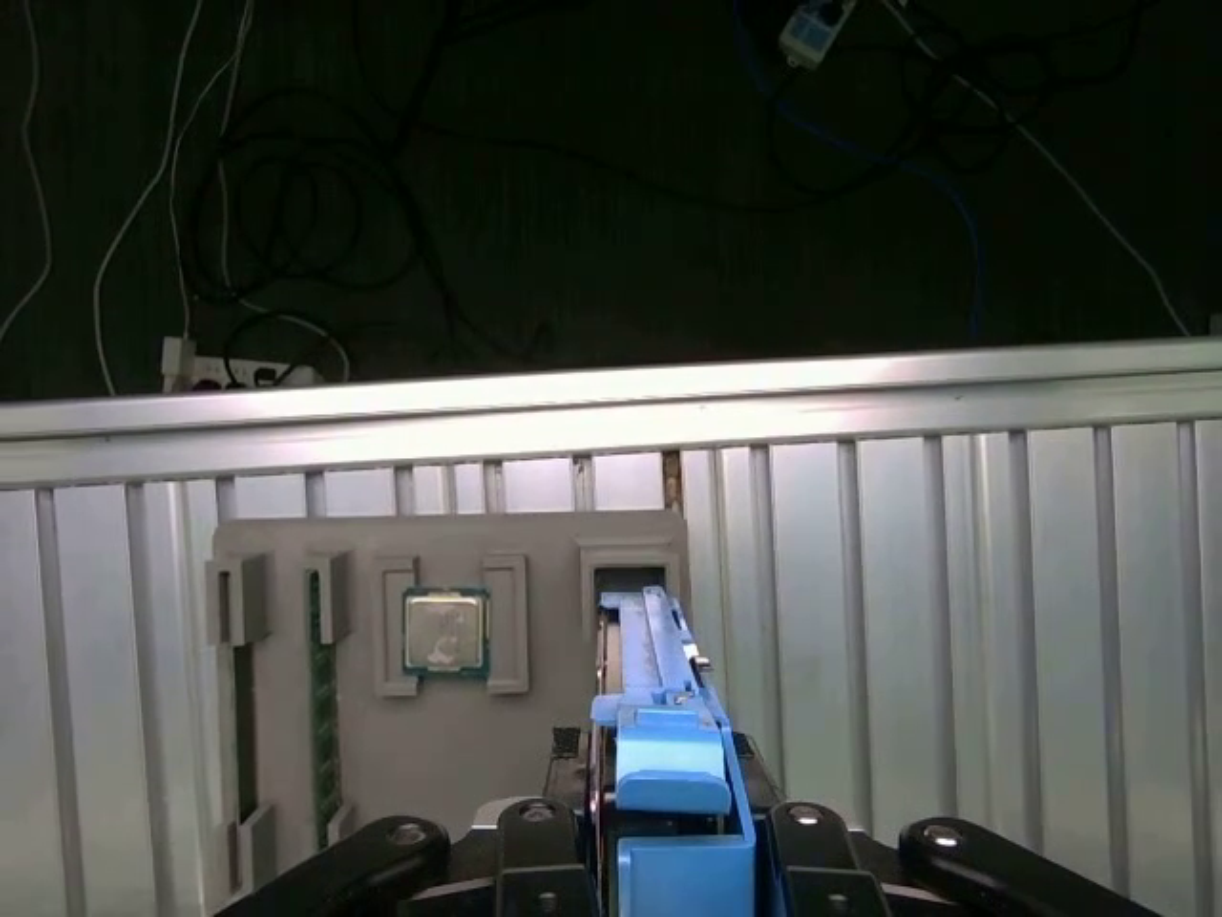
> Measured side to side, is the processor chip @ (443, 619) larger than 8 centimeters? (yes/no)
No
